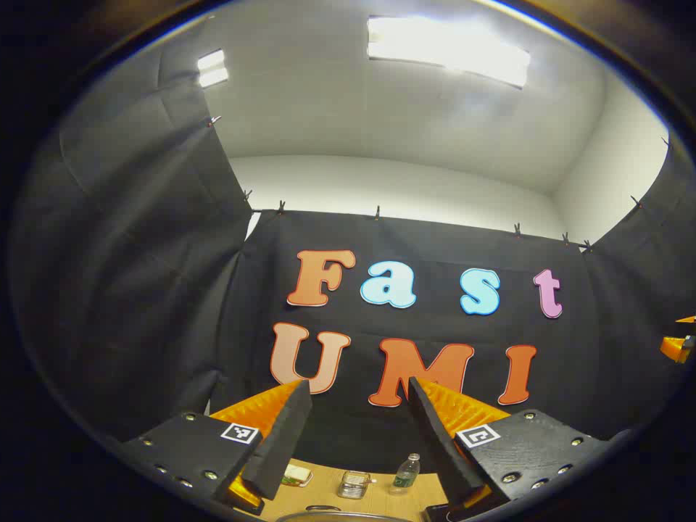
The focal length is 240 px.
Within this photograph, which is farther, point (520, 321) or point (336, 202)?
point (336, 202)

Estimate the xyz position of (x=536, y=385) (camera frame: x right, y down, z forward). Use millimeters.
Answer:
(584, 443, 441)

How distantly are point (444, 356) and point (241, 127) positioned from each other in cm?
171.3

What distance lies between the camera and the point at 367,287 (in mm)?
692

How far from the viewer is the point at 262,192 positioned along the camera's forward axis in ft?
3.845

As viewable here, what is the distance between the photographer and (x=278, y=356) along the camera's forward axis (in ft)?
1.948

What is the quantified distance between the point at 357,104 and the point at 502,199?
3.366 ft

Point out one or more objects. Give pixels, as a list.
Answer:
- small metal tin (353, 483)
- water bottle (407, 471)
- pot (332, 515)
- sandwich (297, 475)

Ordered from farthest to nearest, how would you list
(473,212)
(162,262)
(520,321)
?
(473,212) > (520,321) > (162,262)

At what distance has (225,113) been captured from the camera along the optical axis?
102.5cm

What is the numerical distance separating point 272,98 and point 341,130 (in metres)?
0.489

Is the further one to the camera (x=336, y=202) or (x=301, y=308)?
(x=336, y=202)

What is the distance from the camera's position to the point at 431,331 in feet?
1.964

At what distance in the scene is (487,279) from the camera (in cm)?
66.1

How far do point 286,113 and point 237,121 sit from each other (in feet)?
1.118

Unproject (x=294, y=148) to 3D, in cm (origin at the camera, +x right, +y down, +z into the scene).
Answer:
(-35.8, -83.7, 133.1)

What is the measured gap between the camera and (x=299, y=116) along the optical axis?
3.610 feet

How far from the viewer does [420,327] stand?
2.005 feet
